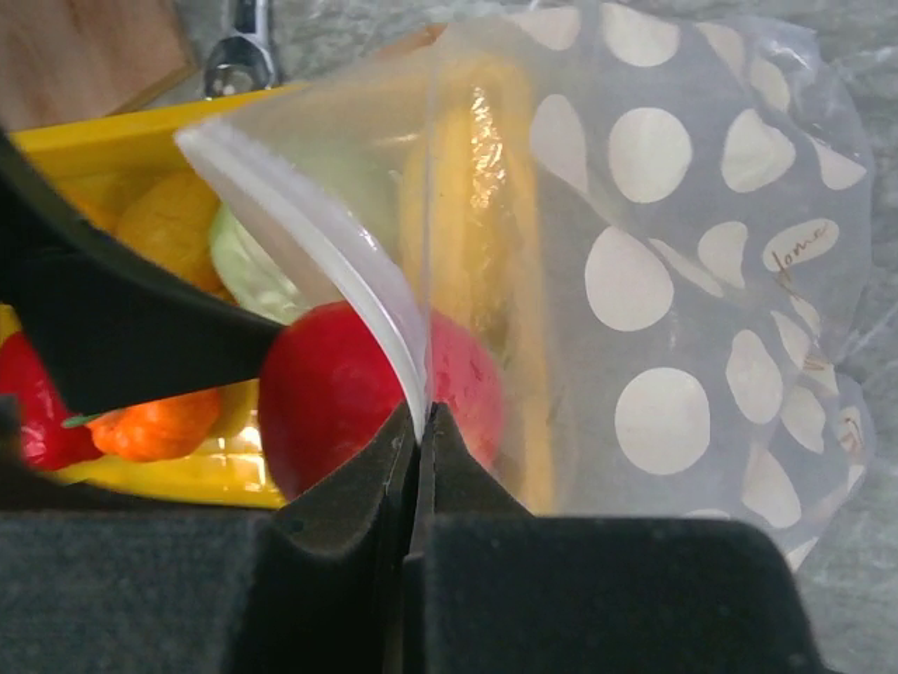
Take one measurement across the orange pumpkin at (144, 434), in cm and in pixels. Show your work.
Real size ≈ 7.2 cm
Endpoints: (94, 445), (218, 418)
Apparent size = √((218 − 94)² + (445 − 418)²) = 127 px
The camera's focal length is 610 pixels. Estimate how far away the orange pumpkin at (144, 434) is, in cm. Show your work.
Distance = focal length × real size ÷ apparent size = 610 × 7.2 ÷ 127 = 34.6 cm
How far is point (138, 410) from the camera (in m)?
0.342
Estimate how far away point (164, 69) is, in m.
0.365
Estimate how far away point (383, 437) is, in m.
0.114
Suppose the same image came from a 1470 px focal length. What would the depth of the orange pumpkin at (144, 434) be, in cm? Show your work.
Distance = focal length × real size ÷ apparent size = 1470 × 7.2 ÷ 127 = 83.3 cm
